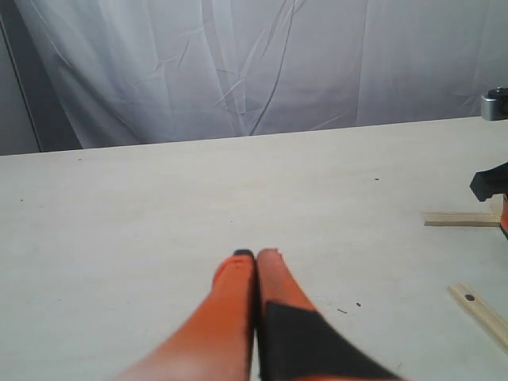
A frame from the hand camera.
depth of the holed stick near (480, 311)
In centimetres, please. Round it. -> 34
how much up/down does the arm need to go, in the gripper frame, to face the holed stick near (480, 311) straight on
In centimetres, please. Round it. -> down by 16
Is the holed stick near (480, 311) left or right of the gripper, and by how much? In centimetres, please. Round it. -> right by 20
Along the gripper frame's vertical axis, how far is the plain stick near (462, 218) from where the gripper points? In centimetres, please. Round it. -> down by 14
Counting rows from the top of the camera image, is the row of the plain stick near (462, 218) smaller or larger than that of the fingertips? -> smaller
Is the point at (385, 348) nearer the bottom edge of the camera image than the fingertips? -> yes
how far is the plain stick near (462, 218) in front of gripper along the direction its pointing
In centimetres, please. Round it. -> 31
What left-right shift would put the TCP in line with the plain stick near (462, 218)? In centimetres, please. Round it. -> right by 24
